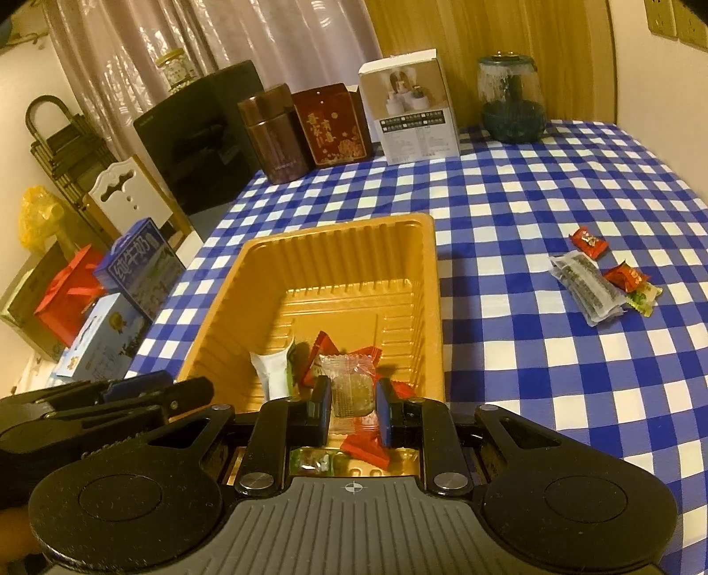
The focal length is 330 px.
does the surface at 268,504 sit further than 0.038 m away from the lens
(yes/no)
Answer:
Yes.
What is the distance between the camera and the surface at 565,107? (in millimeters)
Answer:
Approximately 501 mm.
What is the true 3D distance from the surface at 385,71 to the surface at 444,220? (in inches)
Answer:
Approximately 10.6 in.
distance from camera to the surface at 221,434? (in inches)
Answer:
Approximately 3.0 in.
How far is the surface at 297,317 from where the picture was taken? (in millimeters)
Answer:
Approximately 361 mm.
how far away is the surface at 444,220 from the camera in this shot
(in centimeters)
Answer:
Approximately 40.3 cm.
